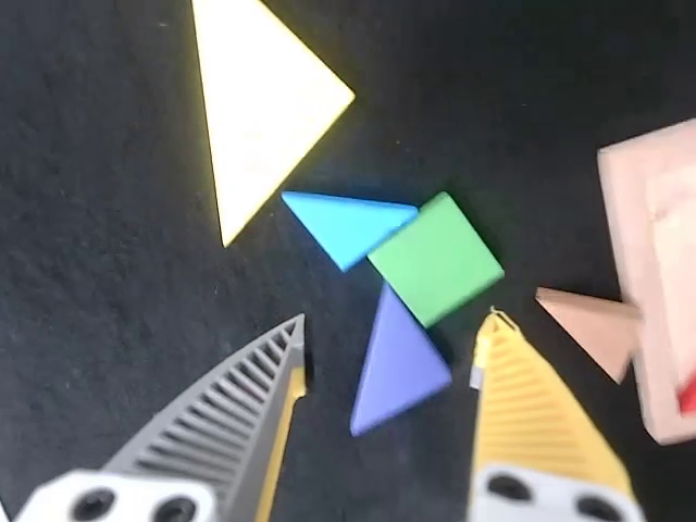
(1) What distance separates the violet triangle @ (398, 376) from the camera, in cm? Tell me briefly.
Solution: About 18.4 cm from the camera.
(2) Tell me how far into the scene the point at (469, 251) sits, measured from the camera. [cm] Tell me briefly.
Solution: Around 16.8 cm.
(3) Guess how far the point at (563, 66) is from the lens. [cm] Tell me briefly.
Solution: Approximately 15.6 cm.
(4) What distance is the point at (170, 134) from the camera at, in cm? Tell me briefly.
Solution: Around 16.9 cm.
(5) Tell which is farther away: the point at (282, 66) or the point at (328, 435). Answer in a sentence.
Solution: The point at (328, 435) is deeper.
